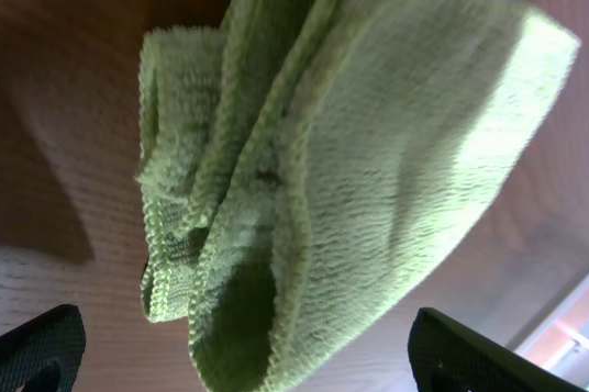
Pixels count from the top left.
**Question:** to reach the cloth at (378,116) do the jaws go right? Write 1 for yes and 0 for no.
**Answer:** 1

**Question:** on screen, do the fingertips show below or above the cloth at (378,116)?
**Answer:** below

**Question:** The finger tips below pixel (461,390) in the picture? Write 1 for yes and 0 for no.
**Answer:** 0

